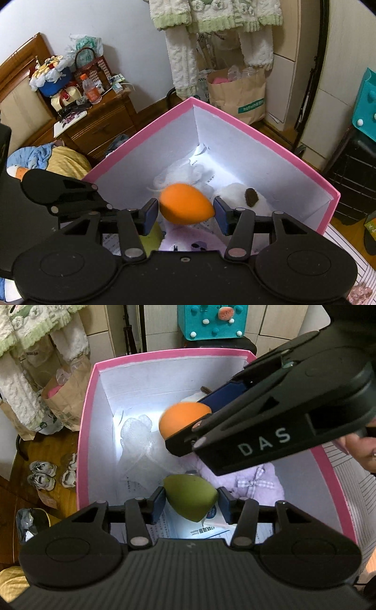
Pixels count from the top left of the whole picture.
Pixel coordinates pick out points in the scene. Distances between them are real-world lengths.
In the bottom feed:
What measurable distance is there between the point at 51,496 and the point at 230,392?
109.3 centimetres

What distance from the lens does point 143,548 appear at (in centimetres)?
5.4

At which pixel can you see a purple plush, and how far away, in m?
(258, 486), 0.148 m

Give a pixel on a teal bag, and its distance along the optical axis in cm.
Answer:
(211,321), 58.3 cm

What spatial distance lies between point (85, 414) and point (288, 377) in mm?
147

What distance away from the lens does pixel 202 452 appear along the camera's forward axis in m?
0.08

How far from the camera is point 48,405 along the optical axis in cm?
60.3

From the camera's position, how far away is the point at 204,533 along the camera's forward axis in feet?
0.56

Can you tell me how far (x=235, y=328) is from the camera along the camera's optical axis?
2.066 ft

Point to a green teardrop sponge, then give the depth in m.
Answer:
[188,497], 0.132 m

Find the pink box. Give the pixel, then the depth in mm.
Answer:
[89,427], 133 mm

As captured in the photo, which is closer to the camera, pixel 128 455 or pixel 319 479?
pixel 319 479

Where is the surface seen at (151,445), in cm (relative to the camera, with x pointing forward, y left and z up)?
(18.3, 4.1, 0.5)

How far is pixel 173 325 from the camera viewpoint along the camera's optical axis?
703 mm

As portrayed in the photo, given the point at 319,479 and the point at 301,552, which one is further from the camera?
the point at 319,479

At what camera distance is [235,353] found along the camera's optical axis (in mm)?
199

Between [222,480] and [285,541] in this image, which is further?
[222,480]

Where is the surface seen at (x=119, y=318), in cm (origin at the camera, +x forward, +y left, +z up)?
(75.1, 41.0, 76.8)

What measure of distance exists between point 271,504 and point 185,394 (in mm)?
183

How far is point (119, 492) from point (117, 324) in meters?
1.02

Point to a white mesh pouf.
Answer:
[136, 432]

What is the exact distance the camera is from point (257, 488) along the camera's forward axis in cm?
14.7
